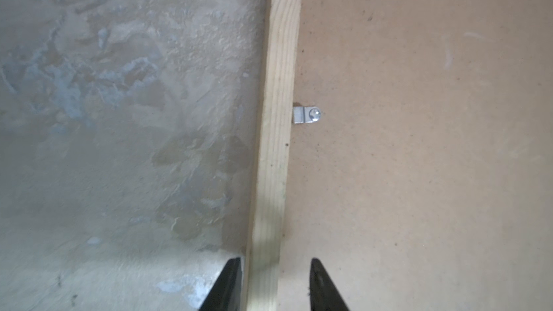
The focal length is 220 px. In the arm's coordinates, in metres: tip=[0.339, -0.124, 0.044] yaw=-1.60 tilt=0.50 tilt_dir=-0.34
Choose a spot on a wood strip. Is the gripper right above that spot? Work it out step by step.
Wood strip: at (258, 307)
Going straight down, the gripper lands at: (269, 260)
Error right in the picture ≈ -0.005 m
Error up in the picture ≈ -0.020 m
Picture right, in the arm's axes = (cos(yaw), sin(yaw)) = (cos(-1.60), sin(-1.60)) = (-0.029, -1.000)
Picture up, in the arm's axes = (-sin(yaw), cos(yaw)) = (1.000, -0.029)
Move = error right × picture right + error up × picture up = -0.005 × (-0.029, -1.000) + (-0.020) × (1.000, -0.029) = (-0.020, 0.006) m
Goal = tip + move = (0.339, -0.124) + (-0.020, 0.006) = (0.319, -0.118) m
Length of the move = √((-0.020)² + 0.006²) = 0.021 m
Lined up (within 0.02 m)? 0.021 ≥ 0.02, so no
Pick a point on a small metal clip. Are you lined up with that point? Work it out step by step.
Small metal clip: at (307, 115)
Going straight down, the gripper lands at: (269, 260)
Error right in the picture ≈ 0.023 m
Error up in the picture ≈ 0.067 m
Picture right, in the arm's axes = (cos(yaw), sin(yaw)) = (cos(-1.60), sin(-1.60)) = (-0.029, -1.000)
Picture up, in the arm's axes = (-sin(yaw), cos(yaw)) = (1.000, -0.029)
Move = error right × picture right + error up × picture up = 0.023 × (-0.029, -1.000) + 0.067 × (1.000, -0.029) = (0.066, -0.025) m
Goal = tip + move = (0.339, -0.124) + (0.066, -0.025) = (0.405, -0.149) m
Length of the move = √(0.066² + (-0.025)²) = 0.071 m
Lined up (within 0.02 m)? 0.071 ≥ 0.02, so no
